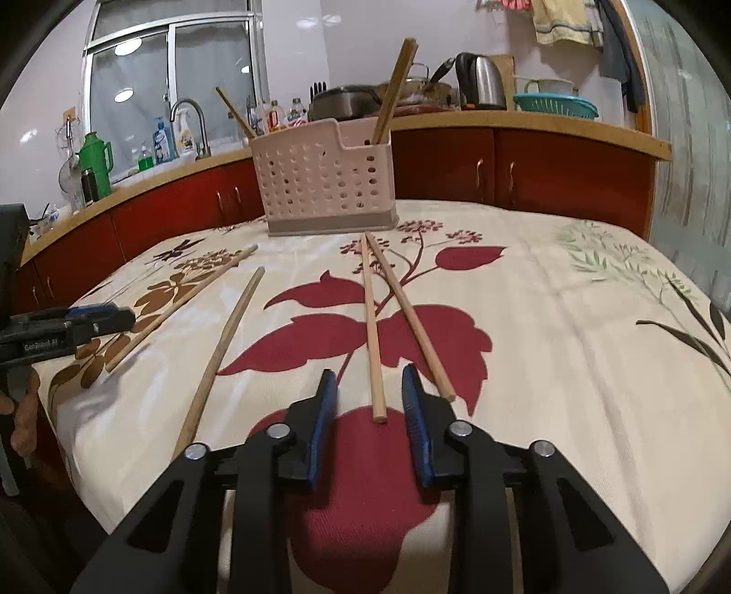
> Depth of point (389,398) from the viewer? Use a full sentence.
Along the camera's viewing axis, point (389,398) is 0.124 m out.
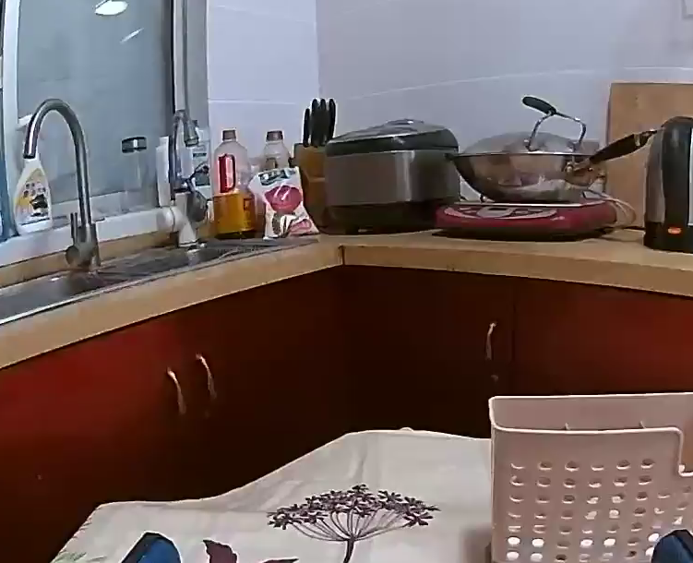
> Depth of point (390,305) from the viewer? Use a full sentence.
Along the camera's viewing axis, point (390,305) is 1.056 m out.
